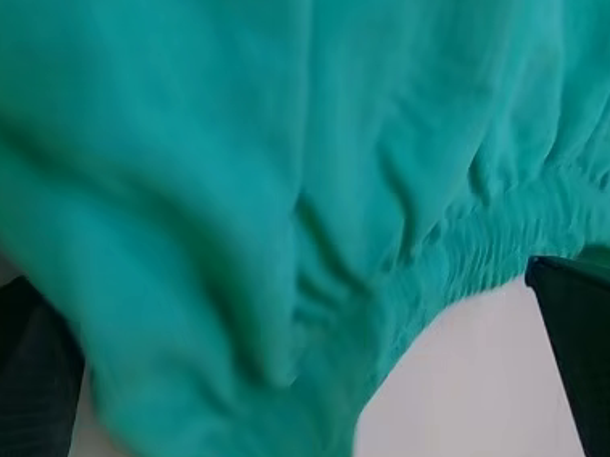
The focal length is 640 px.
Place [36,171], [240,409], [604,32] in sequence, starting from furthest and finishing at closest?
1. [604,32]
2. [240,409]
3. [36,171]

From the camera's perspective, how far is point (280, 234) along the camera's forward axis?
0.089 metres

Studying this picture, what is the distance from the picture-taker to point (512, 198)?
0.570 feet

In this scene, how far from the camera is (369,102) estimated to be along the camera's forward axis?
0.105 meters

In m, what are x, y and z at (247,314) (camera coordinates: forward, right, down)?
(0.091, -0.008, 0.012)

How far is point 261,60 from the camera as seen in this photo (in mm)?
78

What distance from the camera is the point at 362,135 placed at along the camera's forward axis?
0.106 m

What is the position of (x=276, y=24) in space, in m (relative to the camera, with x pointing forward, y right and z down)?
(0.077, -0.004, -0.025)

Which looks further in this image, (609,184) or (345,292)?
(609,184)

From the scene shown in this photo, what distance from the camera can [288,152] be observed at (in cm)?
8.6

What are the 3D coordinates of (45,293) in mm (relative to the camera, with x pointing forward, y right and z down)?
(71, -30, 8)

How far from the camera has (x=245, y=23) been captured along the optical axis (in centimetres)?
7.5

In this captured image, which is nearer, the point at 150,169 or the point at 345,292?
the point at 150,169

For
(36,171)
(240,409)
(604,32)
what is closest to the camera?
(36,171)

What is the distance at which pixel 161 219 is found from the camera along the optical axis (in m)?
0.077

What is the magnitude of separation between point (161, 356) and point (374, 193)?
5.0cm

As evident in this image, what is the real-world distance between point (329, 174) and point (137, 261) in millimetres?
35

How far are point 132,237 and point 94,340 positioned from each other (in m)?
0.013

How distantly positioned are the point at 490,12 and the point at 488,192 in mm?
54

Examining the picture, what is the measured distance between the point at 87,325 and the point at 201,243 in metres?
0.017

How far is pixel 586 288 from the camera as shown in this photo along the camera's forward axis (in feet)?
0.291

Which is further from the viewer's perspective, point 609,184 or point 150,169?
point 609,184

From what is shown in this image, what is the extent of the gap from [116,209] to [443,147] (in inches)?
2.71
